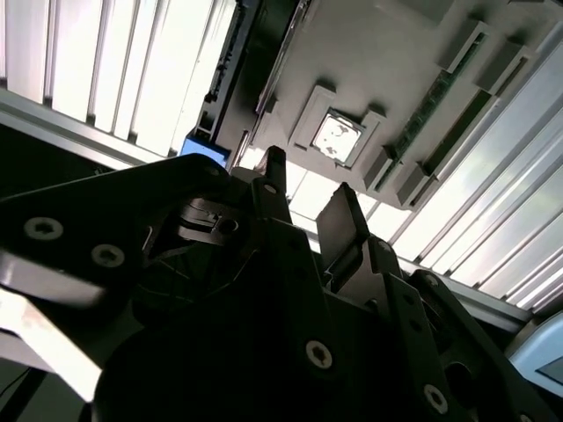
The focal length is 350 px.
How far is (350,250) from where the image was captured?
12.8cm

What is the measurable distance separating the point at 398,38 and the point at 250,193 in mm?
211

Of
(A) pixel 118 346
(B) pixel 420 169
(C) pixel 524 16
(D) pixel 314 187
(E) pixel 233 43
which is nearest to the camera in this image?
(A) pixel 118 346

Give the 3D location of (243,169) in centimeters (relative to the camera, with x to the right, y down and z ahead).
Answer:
(-1.4, -1.5, 13.5)

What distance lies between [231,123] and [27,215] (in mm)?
93

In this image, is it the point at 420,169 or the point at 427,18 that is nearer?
the point at 427,18

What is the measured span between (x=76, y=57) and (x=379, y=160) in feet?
0.887

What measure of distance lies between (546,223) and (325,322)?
0.372m

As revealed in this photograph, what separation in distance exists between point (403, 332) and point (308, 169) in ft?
0.814

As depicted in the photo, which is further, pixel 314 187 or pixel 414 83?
pixel 314 187

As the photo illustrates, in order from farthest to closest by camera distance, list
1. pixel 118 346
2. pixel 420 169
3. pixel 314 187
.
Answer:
pixel 314 187 → pixel 420 169 → pixel 118 346

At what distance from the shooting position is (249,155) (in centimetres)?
32.3

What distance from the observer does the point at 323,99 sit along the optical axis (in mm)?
279

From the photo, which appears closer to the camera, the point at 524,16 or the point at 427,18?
the point at 427,18

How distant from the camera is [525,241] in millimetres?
355

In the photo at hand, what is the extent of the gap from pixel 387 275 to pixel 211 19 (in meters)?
0.250

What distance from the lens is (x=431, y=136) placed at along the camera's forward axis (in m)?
0.294

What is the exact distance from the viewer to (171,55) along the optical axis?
285mm

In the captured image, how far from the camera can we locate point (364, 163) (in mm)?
308

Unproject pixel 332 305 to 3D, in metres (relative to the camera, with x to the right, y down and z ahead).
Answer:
(0.013, 0.024, 0.088)

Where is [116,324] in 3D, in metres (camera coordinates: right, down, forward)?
(-0.032, 0.023, 0.067)

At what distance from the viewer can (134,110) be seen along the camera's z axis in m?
0.312

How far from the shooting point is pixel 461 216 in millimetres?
345
